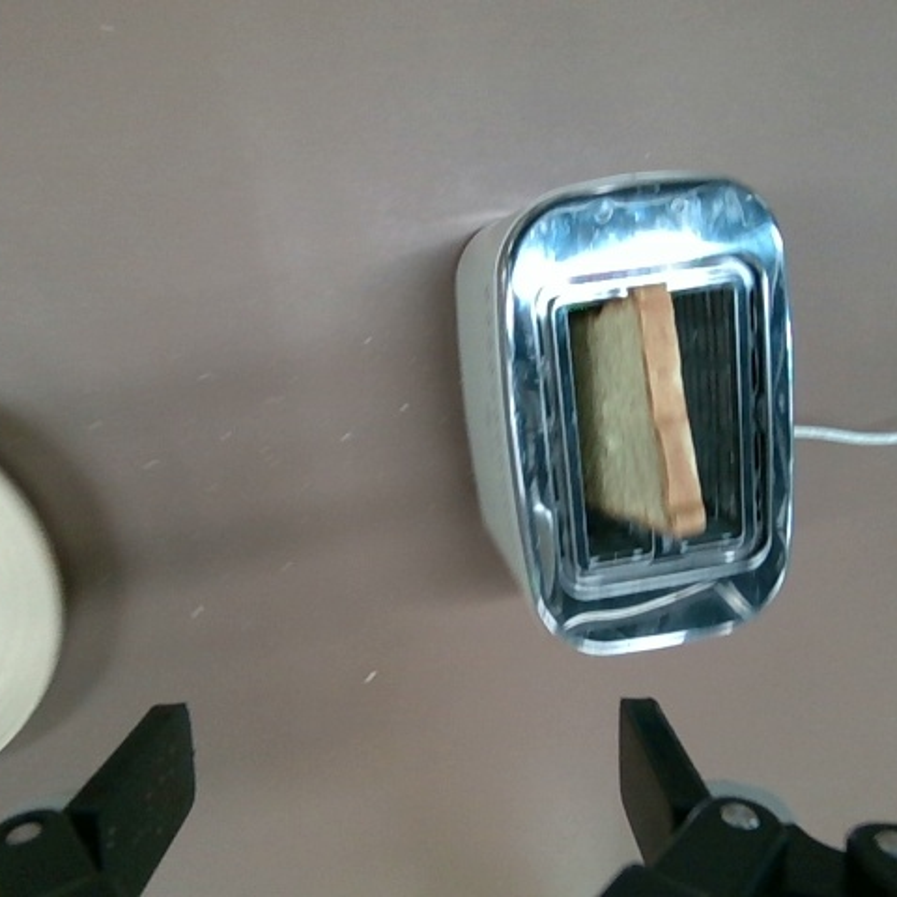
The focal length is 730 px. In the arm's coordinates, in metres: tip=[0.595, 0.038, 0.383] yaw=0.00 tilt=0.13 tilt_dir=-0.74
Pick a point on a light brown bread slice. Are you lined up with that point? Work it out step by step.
Light brown bread slice: pixel (630, 402)
Going straight down, the gripper lands at: (385, 430)
Error right in the image ~ 0.115 m
Error up in the image ~ 0.043 m
Image right, in the arm's axes = (cos(yaw), sin(yaw)) = (cos(0.00), sin(0.00)) = (1.000, 0.000)
Image up, in the arm's axes = (-sin(yaw), cos(yaw)) = (0.000, 1.000)
Move = error right * image right + error up * image up = 0.115 * (1.000, 0.000) + 0.043 * (0.000, 1.000) = (0.115, 0.043) m
New position = tip + move = (0.595, 0.038) + (0.115, 0.043) = (0.710, 0.081) m
Distance to move = sqrt(0.115**2 + 0.043**2) = 0.123 m
Lined up (within 0.02 m)? 0.123 >= 0.02, so no
